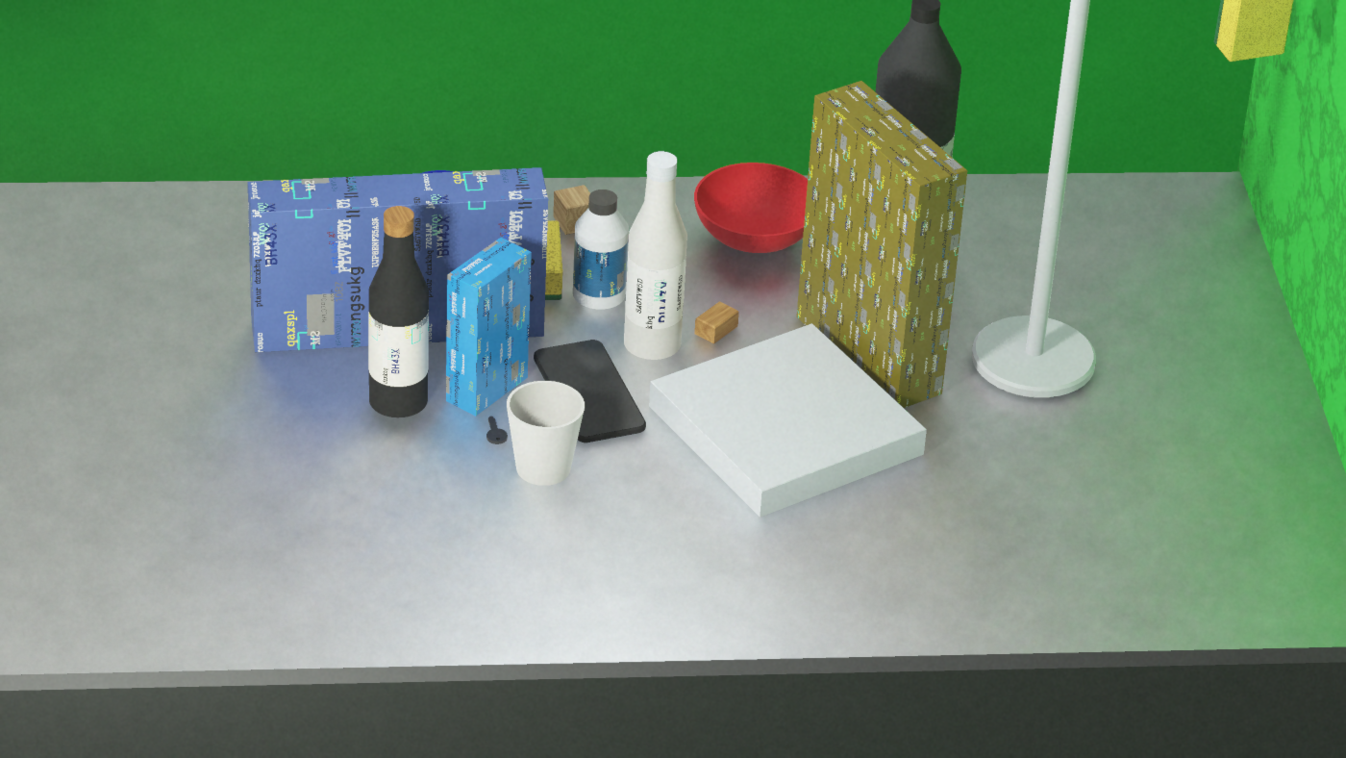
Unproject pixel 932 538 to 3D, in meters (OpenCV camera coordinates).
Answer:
(0.255, 0.157, 3.727)

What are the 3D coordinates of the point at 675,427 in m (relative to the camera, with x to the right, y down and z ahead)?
(0.002, 0.049, 3.835)

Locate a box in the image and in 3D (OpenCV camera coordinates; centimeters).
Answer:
[343, 246], at (-33.5, -13.5, 384.8)

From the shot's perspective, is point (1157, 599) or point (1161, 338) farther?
point (1161, 338)

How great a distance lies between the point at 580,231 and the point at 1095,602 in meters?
0.69

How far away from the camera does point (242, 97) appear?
5578 mm

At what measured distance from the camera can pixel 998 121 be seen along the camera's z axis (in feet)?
18.44

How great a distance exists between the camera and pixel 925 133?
3.97 m

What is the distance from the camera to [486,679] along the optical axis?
325.3 cm

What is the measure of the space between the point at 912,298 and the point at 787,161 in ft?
5.68

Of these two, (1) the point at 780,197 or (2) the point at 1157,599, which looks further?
(1) the point at 780,197

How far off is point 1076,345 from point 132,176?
1.89m

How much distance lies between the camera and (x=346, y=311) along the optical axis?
3898 mm

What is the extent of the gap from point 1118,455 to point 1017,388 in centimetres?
13.4

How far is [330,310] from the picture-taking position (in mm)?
3894

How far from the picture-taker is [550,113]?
5.58 meters

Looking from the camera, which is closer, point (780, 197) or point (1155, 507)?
point (1155, 507)

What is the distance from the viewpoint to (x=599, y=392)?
3873 mm

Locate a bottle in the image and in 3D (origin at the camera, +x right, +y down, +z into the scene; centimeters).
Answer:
(656, 266), at (-1.7, -11.4, 386.2)
